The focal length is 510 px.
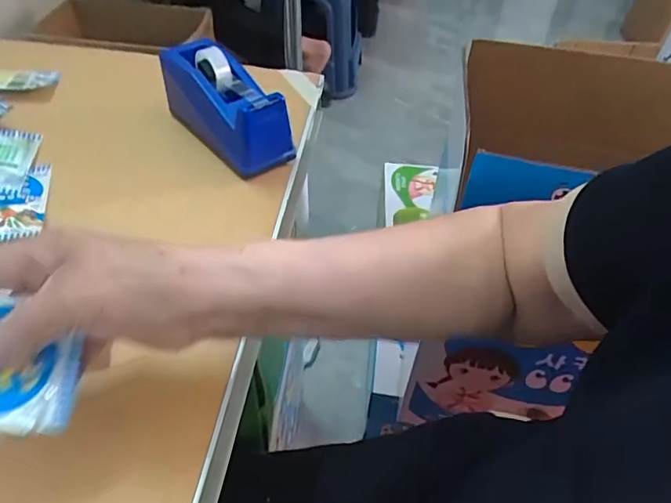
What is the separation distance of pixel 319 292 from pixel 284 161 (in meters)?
0.220

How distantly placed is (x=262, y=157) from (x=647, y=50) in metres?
1.221

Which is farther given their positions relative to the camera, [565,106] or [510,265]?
[565,106]

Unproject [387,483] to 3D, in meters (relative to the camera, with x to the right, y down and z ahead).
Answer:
(0.045, 0.201, 0.444)

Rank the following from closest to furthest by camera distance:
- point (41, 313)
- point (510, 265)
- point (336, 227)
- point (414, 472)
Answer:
point (41, 313)
point (510, 265)
point (414, 472)
point (336, 227)

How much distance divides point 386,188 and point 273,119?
711 mm

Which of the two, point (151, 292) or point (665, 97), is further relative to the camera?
point (665, 97)

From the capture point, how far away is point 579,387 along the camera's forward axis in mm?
283

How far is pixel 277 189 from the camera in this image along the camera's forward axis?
1.584 ft

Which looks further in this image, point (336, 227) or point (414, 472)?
point (336, 227)

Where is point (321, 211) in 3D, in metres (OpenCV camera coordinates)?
(-0.034, -0.099, 1.283)

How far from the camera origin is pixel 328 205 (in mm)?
1319

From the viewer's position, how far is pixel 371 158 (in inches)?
59.52

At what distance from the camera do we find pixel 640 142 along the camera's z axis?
24.76 inches

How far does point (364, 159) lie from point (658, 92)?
976 millimetres

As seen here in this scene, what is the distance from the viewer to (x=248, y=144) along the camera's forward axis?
45.4 cm

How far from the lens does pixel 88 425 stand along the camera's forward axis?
12.44 inches

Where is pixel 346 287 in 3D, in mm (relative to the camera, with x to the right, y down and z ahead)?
(7, 22, 302)

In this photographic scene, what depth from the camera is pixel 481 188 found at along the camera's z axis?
427mm

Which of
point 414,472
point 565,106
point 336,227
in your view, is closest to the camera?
point 414,472

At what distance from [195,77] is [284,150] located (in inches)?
4.19

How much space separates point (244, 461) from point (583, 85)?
53.3cm

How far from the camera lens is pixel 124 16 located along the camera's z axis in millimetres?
1477
